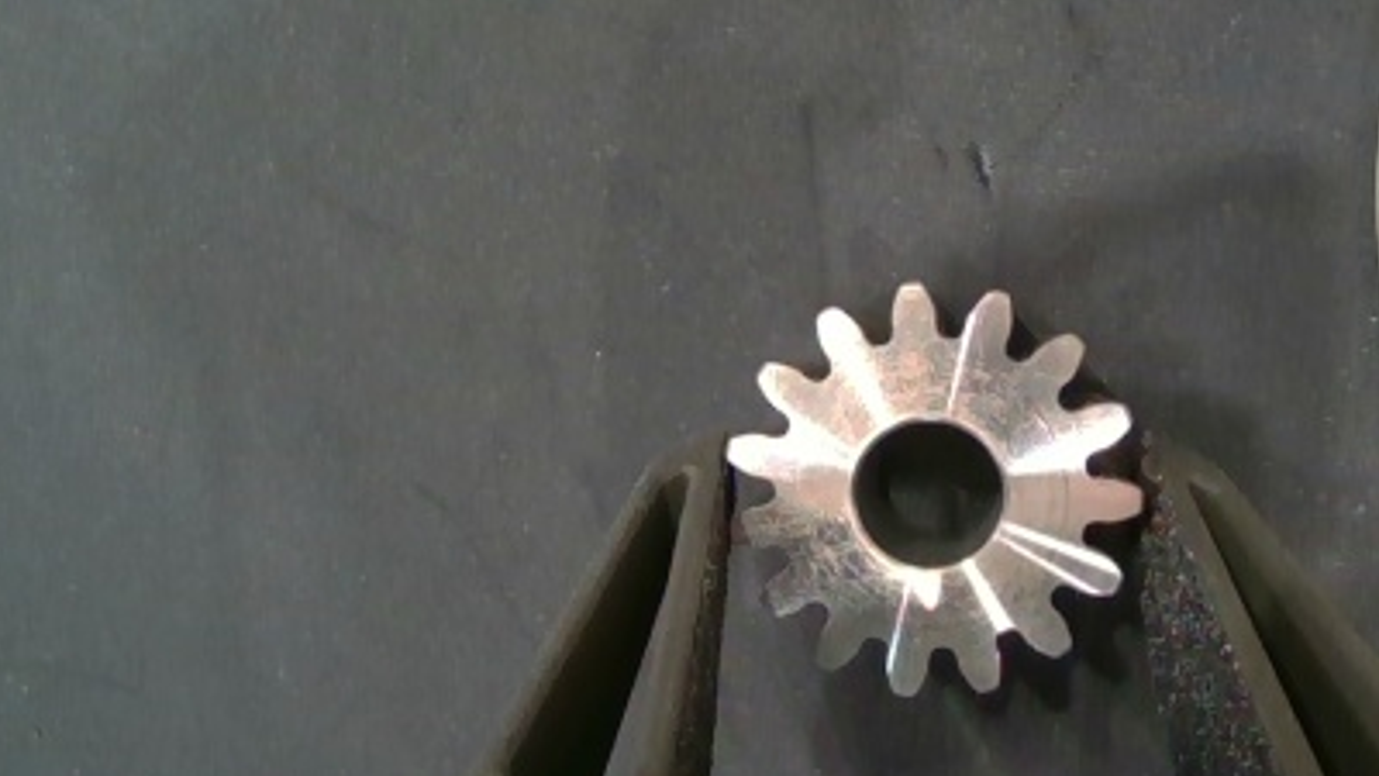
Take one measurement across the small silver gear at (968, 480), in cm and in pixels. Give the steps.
Actual size ≈ 4.1 cm
Edge pixels: (766, 548), (1129, 427)
Apparent size = √((1129 - 766)² + (548 - 427)²) = 383 px
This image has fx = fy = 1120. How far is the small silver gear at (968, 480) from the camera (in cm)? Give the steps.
Distance from the camera = focal length · actual size / apparent size = 1120 · 4.1 / 383 = 12.0 cm
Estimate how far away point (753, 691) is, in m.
0.144
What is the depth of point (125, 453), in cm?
15.1
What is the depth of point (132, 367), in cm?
14.9
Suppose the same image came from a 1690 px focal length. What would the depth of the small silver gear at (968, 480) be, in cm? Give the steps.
Distance from the camera = focal length · actual size / apparent size = 1690 · 4.1 / 383 = 18.1 cm
